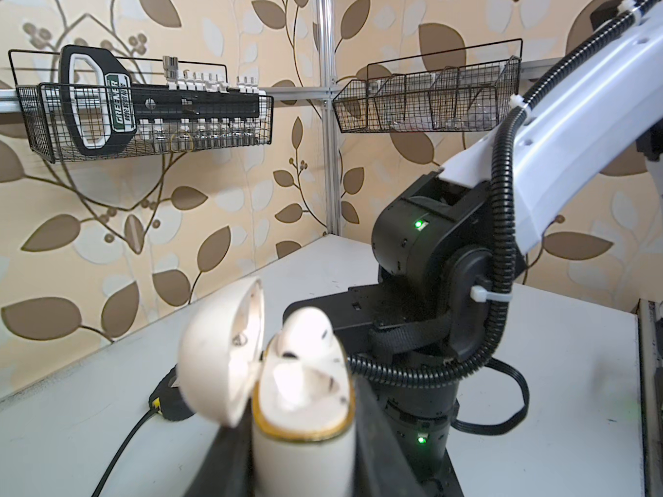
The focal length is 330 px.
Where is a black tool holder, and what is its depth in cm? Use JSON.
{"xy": [456, 97], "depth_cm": 68.7}
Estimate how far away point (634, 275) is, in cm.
61.1
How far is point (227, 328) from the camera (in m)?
0.077
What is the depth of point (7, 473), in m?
0.390
